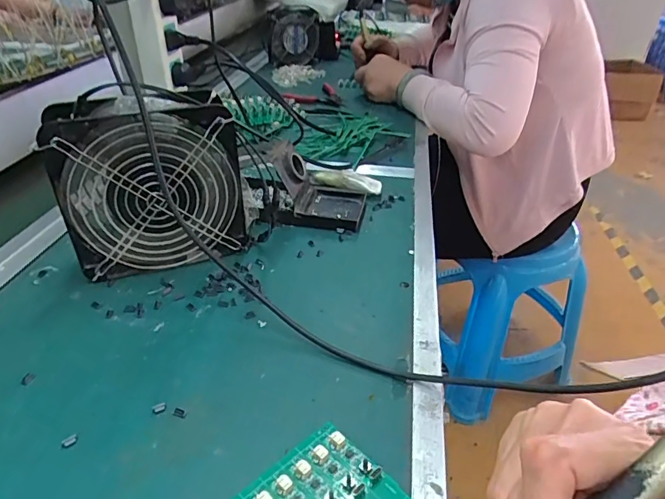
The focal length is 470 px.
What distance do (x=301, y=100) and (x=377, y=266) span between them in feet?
1.683

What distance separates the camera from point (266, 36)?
3.615ft

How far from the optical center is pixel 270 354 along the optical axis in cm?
36.9

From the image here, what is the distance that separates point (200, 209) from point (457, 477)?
0.942 m

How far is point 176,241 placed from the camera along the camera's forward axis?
17.39 inches

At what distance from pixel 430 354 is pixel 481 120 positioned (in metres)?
0.447

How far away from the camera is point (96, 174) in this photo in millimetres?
381

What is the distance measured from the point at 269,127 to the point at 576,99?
22.10 inches

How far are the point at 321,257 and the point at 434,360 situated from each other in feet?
0.530

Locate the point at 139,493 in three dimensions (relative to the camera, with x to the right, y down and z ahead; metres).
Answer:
(-0.113, 0.142, 0.277)

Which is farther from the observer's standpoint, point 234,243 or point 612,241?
point 612,241

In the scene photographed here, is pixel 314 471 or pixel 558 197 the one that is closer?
pixel 314 471

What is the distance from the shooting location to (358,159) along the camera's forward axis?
664mm

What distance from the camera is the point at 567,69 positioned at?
0.824 m

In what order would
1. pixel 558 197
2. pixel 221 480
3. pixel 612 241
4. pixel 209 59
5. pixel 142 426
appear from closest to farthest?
pixel 221 480 < pixel 142 426 < pixel 209 59 < pixel 558 197 < pixel 612 241

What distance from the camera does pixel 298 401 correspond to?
0.334m

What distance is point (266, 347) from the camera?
1.228 feet

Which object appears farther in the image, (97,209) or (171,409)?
(97,209)

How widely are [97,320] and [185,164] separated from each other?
5.92 inches

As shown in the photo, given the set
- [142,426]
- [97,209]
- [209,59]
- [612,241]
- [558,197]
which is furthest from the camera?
[612,241]

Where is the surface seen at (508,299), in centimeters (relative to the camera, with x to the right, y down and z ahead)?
(40.8, 11.7, 110.0)

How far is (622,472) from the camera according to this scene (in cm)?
17.3

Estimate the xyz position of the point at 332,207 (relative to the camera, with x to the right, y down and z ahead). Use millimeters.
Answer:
(0, -48, 543)
